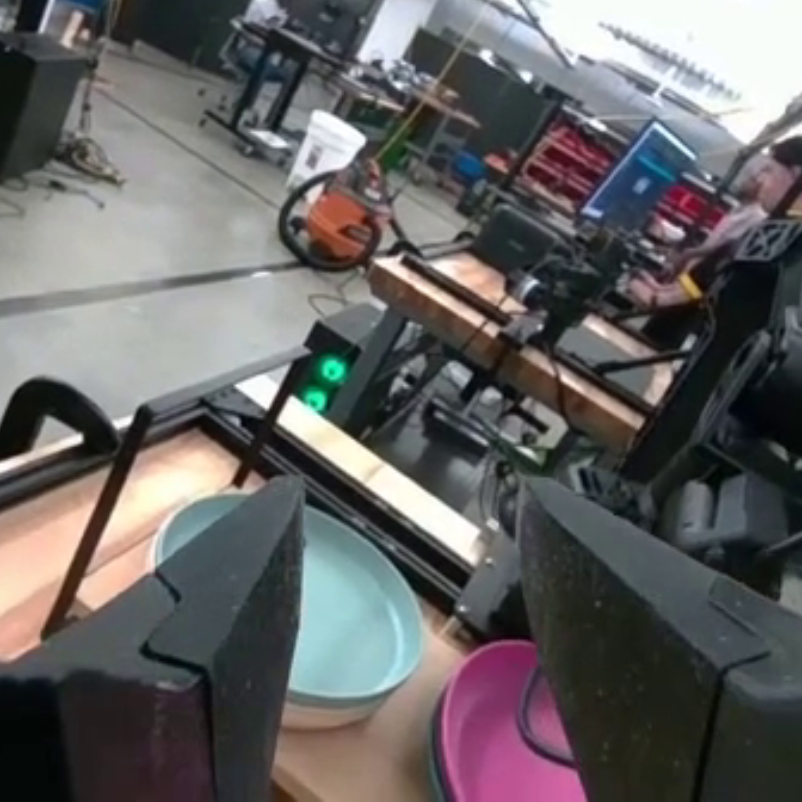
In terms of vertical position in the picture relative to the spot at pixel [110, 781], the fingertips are further up.
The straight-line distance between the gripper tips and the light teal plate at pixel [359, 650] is 42.8 centimetres.
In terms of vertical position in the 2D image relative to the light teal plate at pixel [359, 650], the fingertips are further up.
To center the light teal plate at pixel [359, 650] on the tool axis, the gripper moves 0.6 centimetres left and 28.5 centimetres down.
